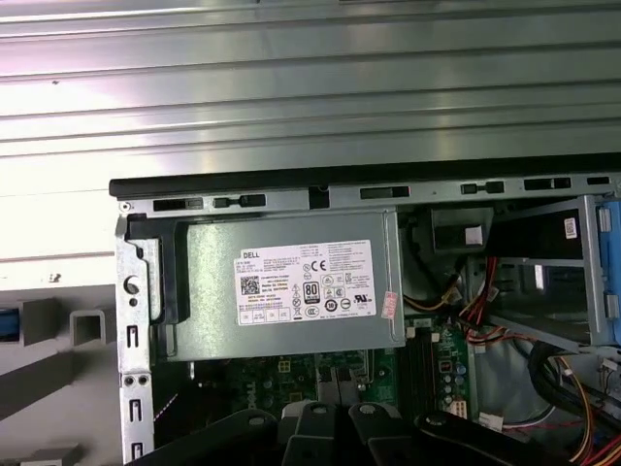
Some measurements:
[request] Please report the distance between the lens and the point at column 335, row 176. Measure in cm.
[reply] Somewhere near 20.8 centimeters.
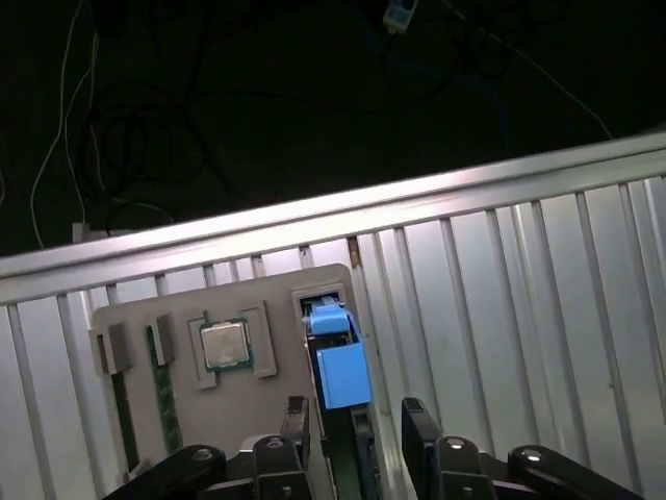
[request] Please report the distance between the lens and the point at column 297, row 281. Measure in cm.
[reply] Somewhere near 33.1 centimeters.
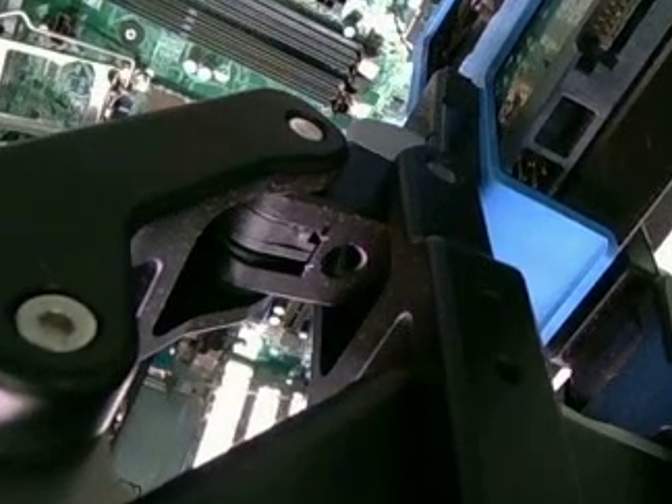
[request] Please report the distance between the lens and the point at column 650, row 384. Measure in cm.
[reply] Somewhere near 11.0 centimeters.
